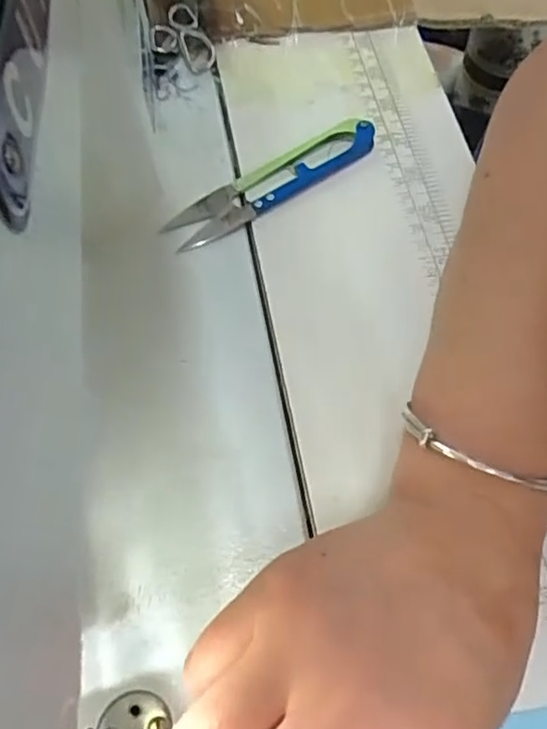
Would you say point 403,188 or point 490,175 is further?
point 403,188

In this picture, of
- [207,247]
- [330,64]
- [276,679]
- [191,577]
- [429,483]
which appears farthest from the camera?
[330,64]

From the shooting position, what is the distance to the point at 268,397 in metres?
0.278

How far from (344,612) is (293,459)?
0.298 feet

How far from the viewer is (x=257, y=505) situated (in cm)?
26.1

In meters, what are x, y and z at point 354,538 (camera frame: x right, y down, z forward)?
(0.026, 0.056, 0.209)

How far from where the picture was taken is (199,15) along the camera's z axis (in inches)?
14.69

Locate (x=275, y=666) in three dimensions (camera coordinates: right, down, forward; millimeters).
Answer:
(1, 82, 180)

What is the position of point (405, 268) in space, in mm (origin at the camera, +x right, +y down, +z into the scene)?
(63, -46, 305)

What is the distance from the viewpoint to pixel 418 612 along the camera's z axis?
18.5cm

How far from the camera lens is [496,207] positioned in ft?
0.827

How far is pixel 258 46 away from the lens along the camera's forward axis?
1.217ft

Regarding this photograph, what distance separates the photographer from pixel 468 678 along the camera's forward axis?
175 mm

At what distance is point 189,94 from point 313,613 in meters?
0.285

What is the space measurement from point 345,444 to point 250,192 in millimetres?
138

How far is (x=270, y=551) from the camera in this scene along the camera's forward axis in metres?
0.253

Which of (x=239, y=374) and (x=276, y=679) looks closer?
(x=276, y=679)

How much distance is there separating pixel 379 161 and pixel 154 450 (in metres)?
0.186

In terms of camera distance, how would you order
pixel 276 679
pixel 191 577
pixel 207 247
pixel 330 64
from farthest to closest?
pixel 330 64 → pixel 207 247 → pixel 191 577 → pixel 276 679

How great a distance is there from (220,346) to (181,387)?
0.025 meters

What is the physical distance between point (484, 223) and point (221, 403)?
131mm

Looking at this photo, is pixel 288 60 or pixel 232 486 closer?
pixel 232 486

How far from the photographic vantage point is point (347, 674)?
17.4 centimetres
